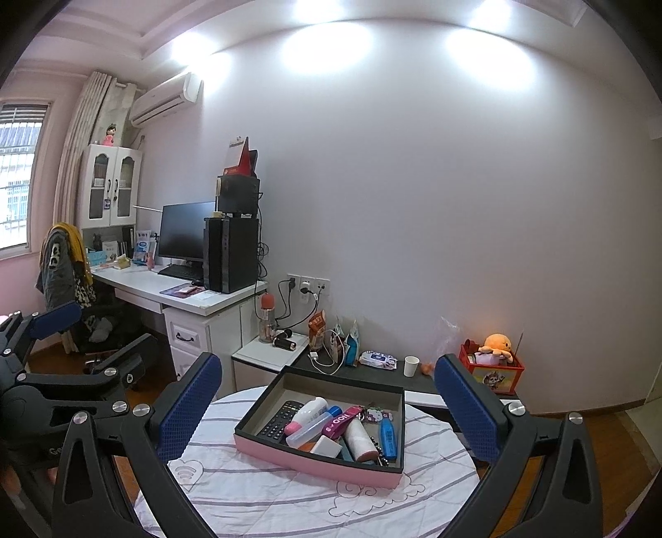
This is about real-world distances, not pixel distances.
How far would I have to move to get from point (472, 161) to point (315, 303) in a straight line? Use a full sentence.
The segment joining point (472, 161) and point (315, 303) has a length of 1131 mm.
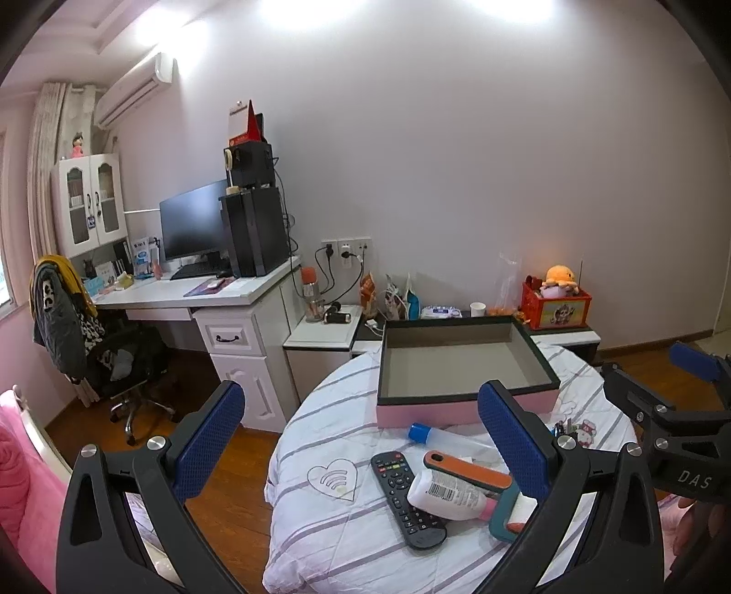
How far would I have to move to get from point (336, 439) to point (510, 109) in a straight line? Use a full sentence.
The segment joining point (336, 439) and point (510, 109) has a length of 1428 mm.
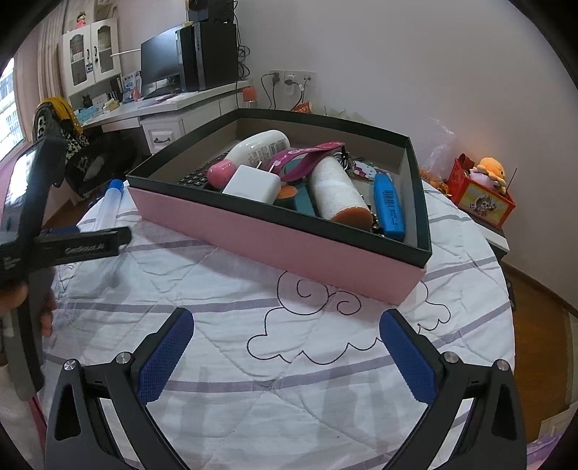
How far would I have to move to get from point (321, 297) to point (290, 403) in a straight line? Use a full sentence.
The segment joining point (321, 297) and point (290, 403) has a length of 80 mm.
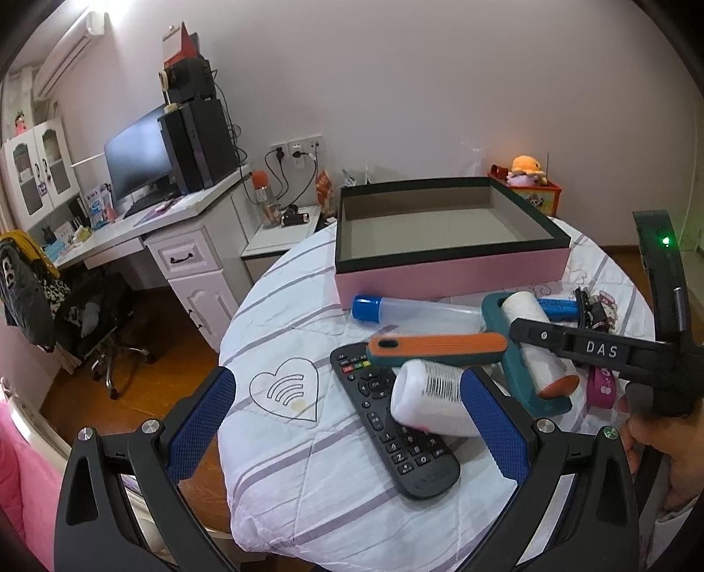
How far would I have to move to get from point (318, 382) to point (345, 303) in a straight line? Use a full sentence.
The segment joining point (318, 382) and point (345, 303) has a length of 92 mm.
